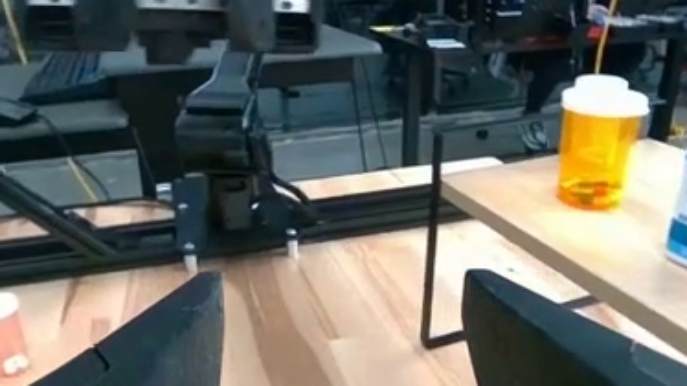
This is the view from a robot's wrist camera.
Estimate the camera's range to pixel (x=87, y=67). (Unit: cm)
~110.1 centimeters
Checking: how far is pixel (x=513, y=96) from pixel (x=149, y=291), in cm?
~278.8 centimeters
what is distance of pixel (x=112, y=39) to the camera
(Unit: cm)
~34.9 centimeters
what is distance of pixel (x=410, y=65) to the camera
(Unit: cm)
~252.1 centimeters
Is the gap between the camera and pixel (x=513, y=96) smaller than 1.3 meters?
no
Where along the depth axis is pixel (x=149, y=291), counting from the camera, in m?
~0.544 meters
